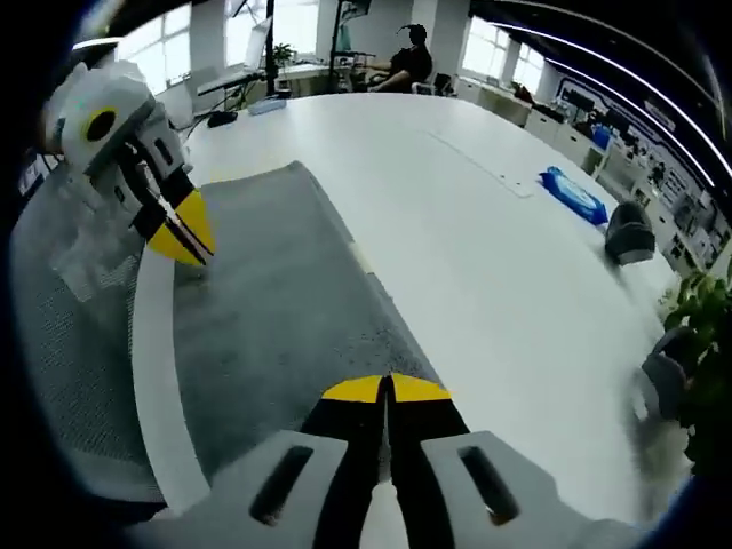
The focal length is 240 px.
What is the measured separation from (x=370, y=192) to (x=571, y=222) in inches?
14.41

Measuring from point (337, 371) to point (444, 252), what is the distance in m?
0.157

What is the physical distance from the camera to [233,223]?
240 millimetres

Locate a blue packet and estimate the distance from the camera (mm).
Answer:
(577,195), 368 mm

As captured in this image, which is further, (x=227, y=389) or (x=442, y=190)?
(x=442, y=190)

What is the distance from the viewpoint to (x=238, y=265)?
0.204m

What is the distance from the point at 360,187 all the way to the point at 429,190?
94mm

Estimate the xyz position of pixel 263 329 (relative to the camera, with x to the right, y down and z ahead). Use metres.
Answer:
(-0.089, 0.049, 0.168)

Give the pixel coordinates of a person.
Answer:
(411,56)

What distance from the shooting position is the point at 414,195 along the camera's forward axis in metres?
0.305

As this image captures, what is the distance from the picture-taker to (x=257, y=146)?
38.0cm

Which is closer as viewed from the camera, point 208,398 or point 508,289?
point 208,398

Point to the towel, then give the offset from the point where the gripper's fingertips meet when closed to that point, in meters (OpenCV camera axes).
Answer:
(275, 299), offset (-0.098, -0.029, 0.060)

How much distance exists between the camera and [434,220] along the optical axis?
0.904 feet

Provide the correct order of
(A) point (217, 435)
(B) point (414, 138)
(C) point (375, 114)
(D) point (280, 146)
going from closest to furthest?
(A) point (217, 435) < (D) point (280, 146) < (B) point (414, 138) < (C) point (375, 114)

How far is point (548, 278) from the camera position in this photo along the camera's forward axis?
9.39 inches

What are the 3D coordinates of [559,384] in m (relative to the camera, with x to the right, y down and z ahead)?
(0.167, 0.109, 0.157)

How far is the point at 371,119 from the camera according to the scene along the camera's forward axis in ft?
1.679

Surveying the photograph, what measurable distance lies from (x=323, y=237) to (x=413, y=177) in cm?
17.5

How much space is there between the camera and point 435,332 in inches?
7.35
